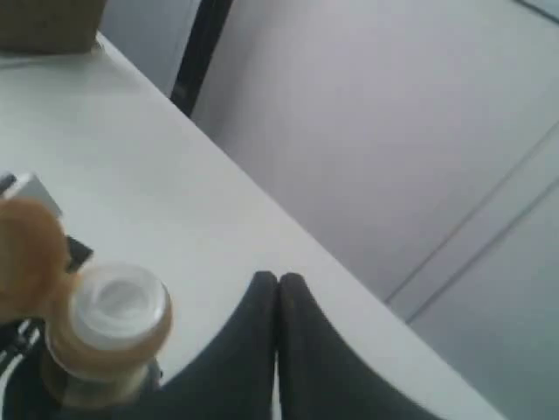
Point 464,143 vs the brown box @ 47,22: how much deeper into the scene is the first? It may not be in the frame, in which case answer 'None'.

About 28.2 cm.

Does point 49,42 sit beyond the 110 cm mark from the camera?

Nope.

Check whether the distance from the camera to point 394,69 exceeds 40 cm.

Yep.

